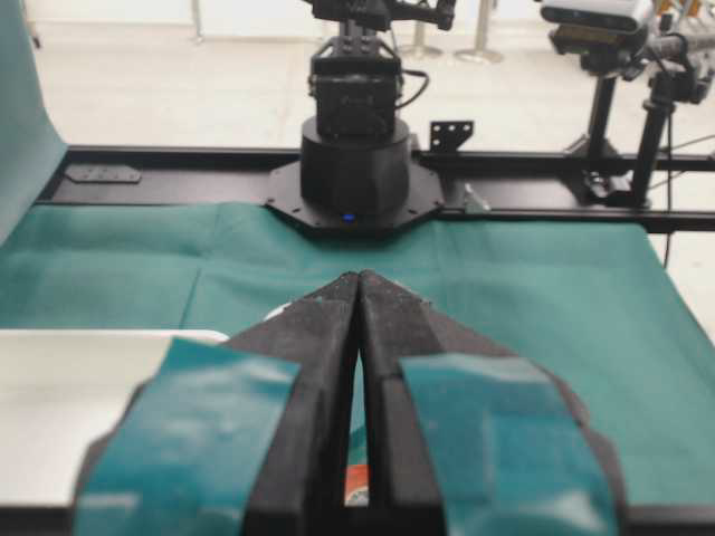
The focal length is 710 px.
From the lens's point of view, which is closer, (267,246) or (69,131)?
(267,246)

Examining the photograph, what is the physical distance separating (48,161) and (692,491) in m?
0.90

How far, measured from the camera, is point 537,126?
3524 millimetres

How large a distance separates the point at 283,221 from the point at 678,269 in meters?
2.06

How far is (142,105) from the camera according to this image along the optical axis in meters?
3.34

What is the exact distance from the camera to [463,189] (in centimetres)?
90.2

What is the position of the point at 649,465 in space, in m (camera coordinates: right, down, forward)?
(0.053, 0.036, 0.125)

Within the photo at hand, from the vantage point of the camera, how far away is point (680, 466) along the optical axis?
0.287ft

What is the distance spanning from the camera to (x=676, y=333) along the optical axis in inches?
25.49

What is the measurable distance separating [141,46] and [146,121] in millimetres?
1359

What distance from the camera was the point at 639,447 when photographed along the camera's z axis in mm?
98

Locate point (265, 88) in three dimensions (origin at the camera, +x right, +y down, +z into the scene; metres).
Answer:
(-0.417, -0.883, 3.611)

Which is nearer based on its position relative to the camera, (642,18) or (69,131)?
(642,18)

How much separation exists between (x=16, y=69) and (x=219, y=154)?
264 millimetres

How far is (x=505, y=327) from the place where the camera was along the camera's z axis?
2.128 ft

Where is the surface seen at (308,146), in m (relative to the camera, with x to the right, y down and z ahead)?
(-0.042, -0.127, 0.779)

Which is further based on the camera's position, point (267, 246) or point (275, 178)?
point (275, 178)

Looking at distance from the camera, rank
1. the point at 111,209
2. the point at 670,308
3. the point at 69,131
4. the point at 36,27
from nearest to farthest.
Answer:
the point at 670,308 → the point at 111,209 → the point at 69,131 → the point at 36,27

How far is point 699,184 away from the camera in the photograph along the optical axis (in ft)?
3.32

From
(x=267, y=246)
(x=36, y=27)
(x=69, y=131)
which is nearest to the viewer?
(x=267, y=246)

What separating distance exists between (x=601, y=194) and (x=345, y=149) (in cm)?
36.0

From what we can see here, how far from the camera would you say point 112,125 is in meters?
3.11

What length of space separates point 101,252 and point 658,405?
0.73m
